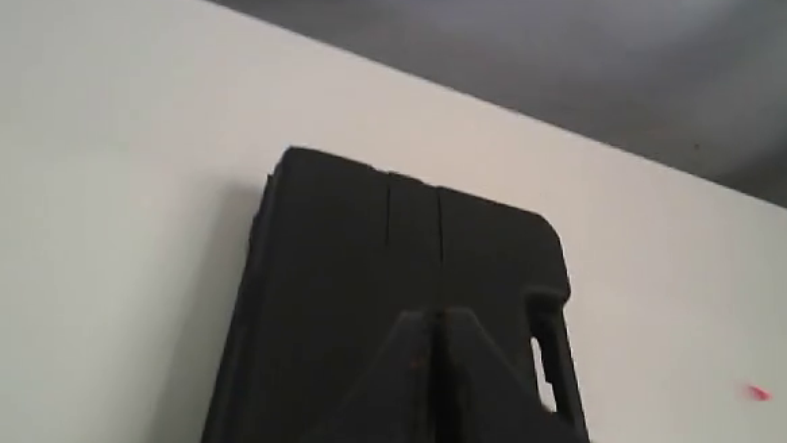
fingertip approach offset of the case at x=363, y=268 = 25 centimetres
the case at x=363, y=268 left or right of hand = left
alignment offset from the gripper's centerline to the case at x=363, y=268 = 4 centimetres left, 9 centimetres down
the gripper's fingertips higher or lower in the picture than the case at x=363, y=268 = lower
